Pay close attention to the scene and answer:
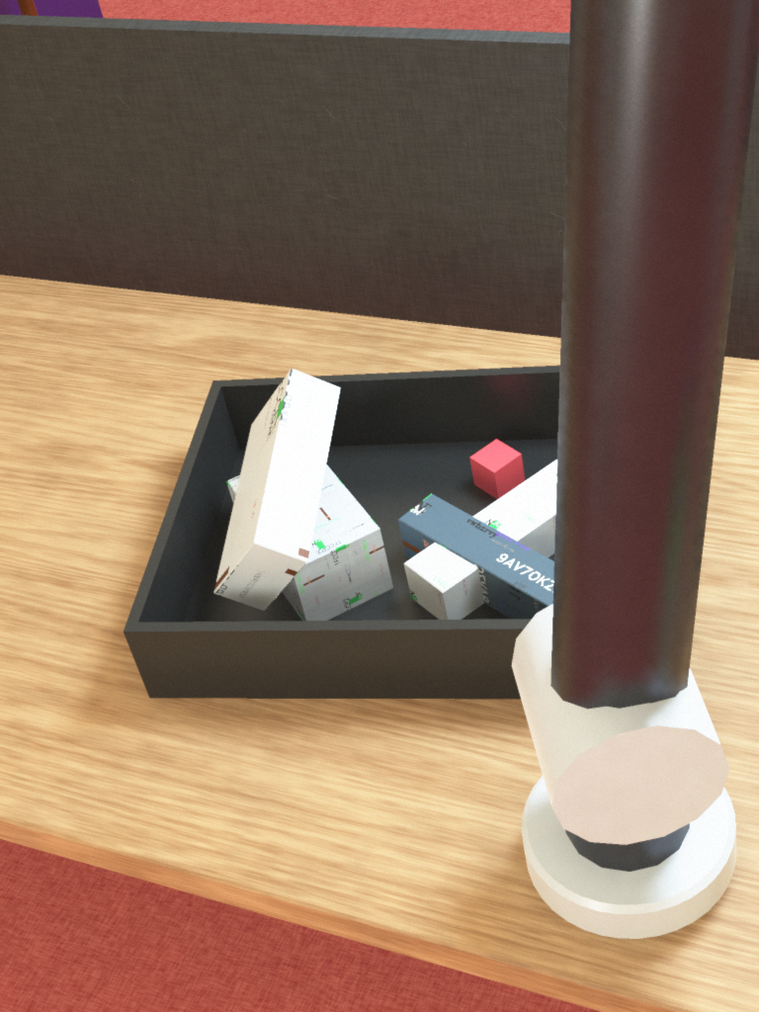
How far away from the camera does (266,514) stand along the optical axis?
116.4cm

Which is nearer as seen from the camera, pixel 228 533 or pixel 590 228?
pixel 590 228

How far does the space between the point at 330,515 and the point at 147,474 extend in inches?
10.12

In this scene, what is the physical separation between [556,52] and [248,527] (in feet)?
1.69

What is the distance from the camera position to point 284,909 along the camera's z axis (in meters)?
1.07

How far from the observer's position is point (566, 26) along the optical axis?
11.676 feet

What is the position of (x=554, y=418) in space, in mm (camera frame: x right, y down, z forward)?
(149, -75, 1343)

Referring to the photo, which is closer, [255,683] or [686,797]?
[686,797]

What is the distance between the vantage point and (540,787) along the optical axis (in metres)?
1.05

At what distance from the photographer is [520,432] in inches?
53.51

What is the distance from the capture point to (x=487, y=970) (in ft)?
3.32

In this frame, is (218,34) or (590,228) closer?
(590,228)

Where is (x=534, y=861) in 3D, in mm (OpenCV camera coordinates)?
(99, 227, 1007)

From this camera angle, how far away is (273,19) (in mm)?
3849

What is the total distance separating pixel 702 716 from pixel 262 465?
444mm

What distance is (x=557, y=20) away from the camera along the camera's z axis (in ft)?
11.77

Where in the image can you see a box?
(278,491)

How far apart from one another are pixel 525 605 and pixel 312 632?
0.16m
